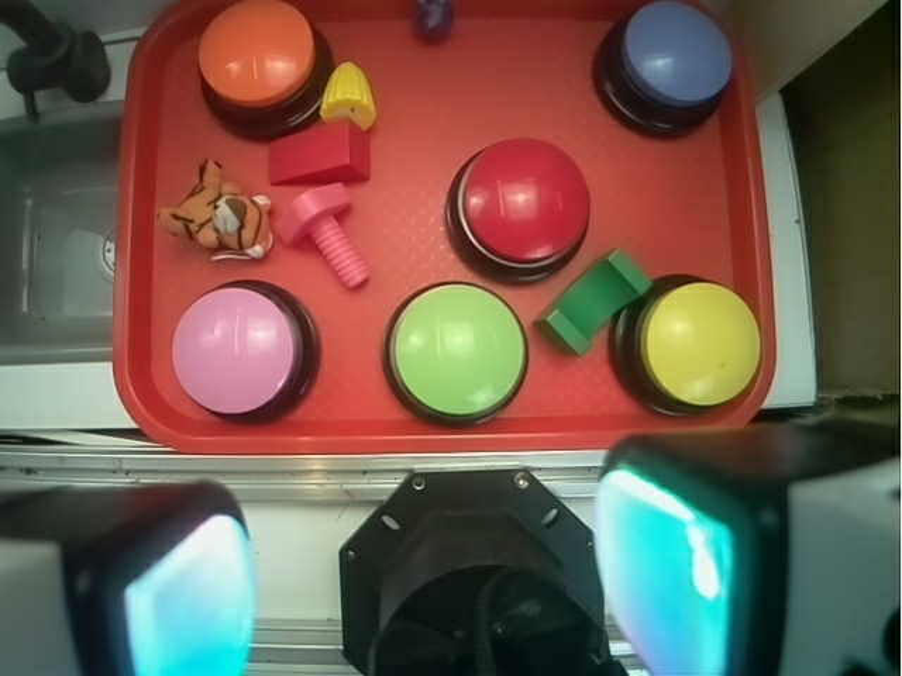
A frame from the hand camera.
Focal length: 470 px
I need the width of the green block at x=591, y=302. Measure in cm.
about 3.1 centimeters
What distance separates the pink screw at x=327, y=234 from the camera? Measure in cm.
about 26.8 centimeters
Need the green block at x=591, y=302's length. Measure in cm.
about 6.6 centimeters
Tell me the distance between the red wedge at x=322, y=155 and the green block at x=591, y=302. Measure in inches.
about 7.3 inches
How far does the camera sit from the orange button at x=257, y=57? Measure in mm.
about 258 millimeters
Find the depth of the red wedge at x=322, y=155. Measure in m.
about 0.277 meters
